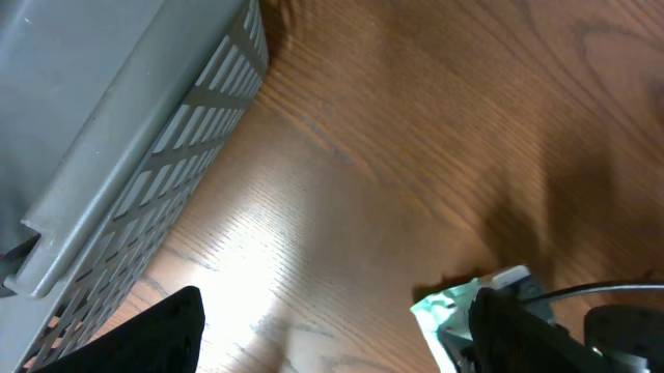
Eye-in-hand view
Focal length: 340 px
(1) For alignment with the grey basket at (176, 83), is a left correction of the hand required? (Y/N)
Solution: Y
(2) Camera frame question: should the TCP go up or down to point at the grey basket? Answer in a sentence.
Solution: The gripper, to aim squarely at the grey basket, must move in the image up.
(3) If the end effector travels 1 in straight along where it's pointed, does it stop short of the grey basket? (Y/N)
Solution: Y
